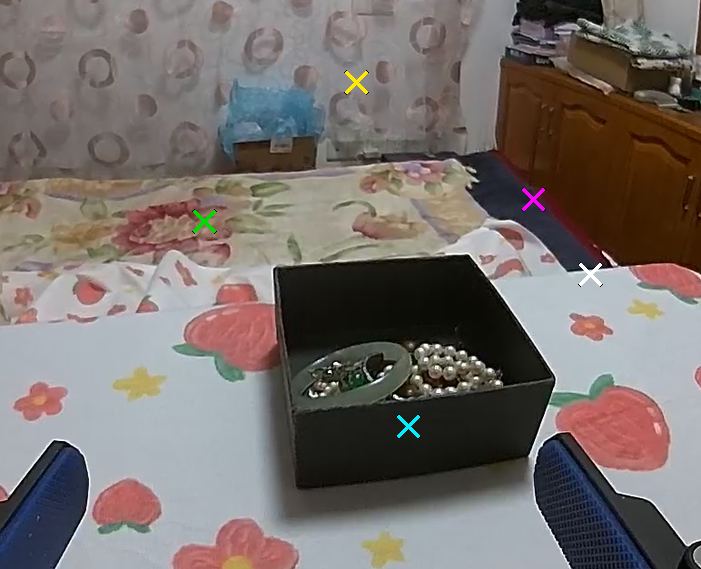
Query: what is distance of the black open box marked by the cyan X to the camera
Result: 0.25 m
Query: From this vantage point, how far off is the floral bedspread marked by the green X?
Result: 1.19 m
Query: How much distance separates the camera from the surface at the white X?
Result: 0.46 m
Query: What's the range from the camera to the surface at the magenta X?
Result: 1.33 m
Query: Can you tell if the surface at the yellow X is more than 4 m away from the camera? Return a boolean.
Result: false
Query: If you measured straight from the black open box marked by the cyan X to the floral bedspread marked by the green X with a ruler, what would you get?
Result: 1.02 m
